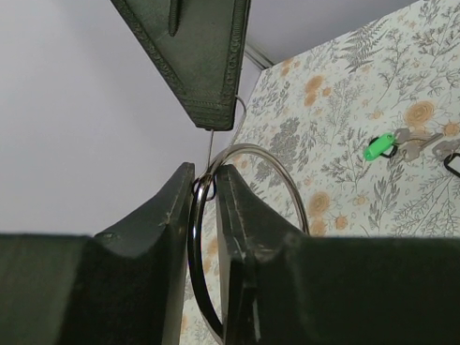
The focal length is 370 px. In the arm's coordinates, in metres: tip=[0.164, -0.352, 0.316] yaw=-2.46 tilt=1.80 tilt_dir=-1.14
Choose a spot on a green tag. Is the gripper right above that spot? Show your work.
Green tag: at (385, 142)
Spot straight below the gripper: below the image
Error right in the image ≈ 0.032 m
Error up in the image ≈ 0.283 m
Image right, in the arm's axes = (cos(yaw), sin(yaw)) = (cos(-2.46), sin(-2.46)) = (-0.777, -0.630)
Image up, in the arm's axes = (-sin(yaw), cos(yaw)) = (0.630, -0.777)
Move = error right × image right + error up × image up = 0.032 × (-0.777, -0.630) + 0.283 × (0.630, -0.777) = (0.153, -0.240) m
Target = tip + move = (0.164, -0.352) + (0.153, -0.240) = (0.317, -0.592) m
Length of the move = √(0.153² + (-0.240)²) = 0.285 m
Lined up (within 0.02 m)? 0.285 ≥ 0.02, so no
